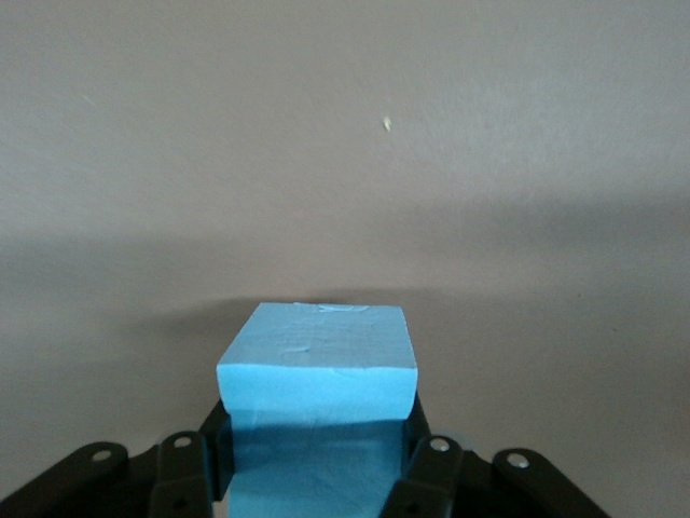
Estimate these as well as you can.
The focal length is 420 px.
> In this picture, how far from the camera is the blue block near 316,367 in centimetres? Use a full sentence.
The camera sees the blue block near 316,367 at a depth of 12.6 centimetres.
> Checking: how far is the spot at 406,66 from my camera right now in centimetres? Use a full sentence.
The photo places the spot at 406,66 at a depth of 20.3 centimetres.
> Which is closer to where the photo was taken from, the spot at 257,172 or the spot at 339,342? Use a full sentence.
When the spot at 257,172 and the spot at 339,342 are compared by distance to the camera, the closer is the spot at 339,342.
